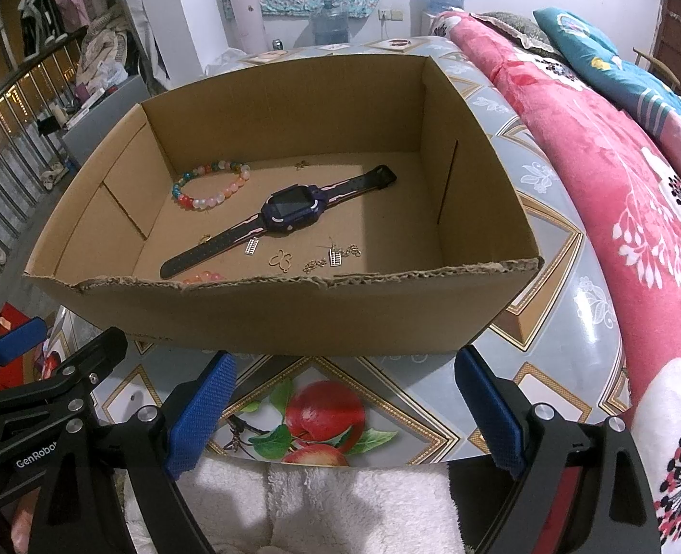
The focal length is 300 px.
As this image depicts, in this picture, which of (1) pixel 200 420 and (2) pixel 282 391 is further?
(2) pixel 282 391

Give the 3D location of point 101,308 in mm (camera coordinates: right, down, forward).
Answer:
(-145, 19, 136)

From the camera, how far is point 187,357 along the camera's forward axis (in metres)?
0.202

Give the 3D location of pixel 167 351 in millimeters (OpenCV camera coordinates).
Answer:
(-140, 61, 205)

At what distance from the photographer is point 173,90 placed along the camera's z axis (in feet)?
0.725

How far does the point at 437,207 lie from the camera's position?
23.3 cm

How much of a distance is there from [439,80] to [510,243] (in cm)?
15.3

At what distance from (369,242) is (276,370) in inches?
4.83

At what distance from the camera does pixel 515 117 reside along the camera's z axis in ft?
0.990

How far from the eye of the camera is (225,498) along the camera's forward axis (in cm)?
17.8

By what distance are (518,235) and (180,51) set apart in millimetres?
2132

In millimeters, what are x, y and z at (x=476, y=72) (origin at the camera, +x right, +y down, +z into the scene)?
(237, -354, 383)

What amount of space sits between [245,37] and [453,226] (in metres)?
2.249

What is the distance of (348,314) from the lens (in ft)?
0.402

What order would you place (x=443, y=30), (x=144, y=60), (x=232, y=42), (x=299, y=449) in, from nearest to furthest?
(x=299, y=449)
(x=443, y=30)
(x=144, y=60)
(x=232, y=42)

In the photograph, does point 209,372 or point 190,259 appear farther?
point 190,259

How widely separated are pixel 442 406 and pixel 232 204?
25.6cm

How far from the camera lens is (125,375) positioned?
195mm

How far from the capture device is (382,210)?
0.831 ft

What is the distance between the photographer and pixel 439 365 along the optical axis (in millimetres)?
185

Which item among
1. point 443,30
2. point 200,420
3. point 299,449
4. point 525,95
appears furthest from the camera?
point 443,30

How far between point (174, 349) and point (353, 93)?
10.75 inches

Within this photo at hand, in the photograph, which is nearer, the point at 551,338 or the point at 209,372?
the point at 209,372
